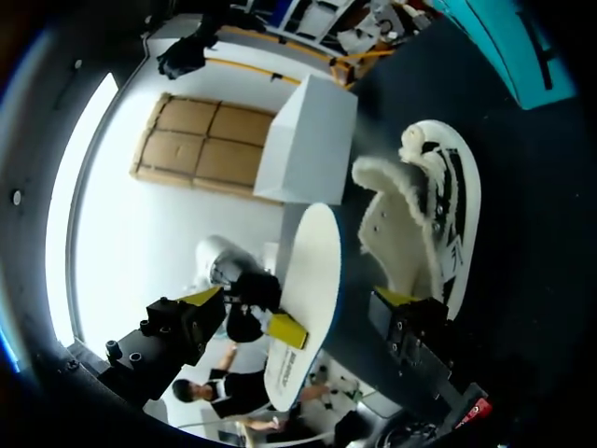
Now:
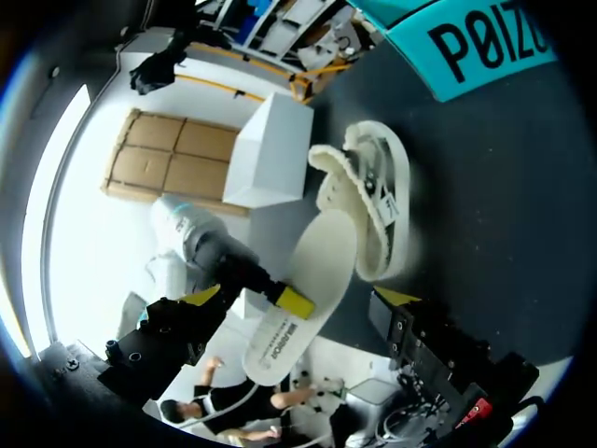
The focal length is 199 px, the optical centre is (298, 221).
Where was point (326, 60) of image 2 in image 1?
[368, 44]
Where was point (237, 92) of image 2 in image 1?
[273, 75]
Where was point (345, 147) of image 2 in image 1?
[404, 155]
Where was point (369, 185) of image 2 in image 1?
[437, 227]
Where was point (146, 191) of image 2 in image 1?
[178, 176]
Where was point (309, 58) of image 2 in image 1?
[349, 42]
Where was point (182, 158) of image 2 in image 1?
[215, 142]
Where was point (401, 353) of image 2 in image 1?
on the gripper
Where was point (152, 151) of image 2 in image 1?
[184, 135]
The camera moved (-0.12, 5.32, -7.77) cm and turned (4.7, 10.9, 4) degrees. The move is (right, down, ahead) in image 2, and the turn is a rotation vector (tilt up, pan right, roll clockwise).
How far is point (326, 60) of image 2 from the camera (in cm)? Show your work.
Match in image 1: (368, 44)
Lens distortion: too large to triangulate
Depth by eye ≈ 174.8 cm
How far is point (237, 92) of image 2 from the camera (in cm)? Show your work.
Match in image 1: (273, 75)
Lens distortion: too large to triangulate
Depth by eye ≈ 128.5 cm
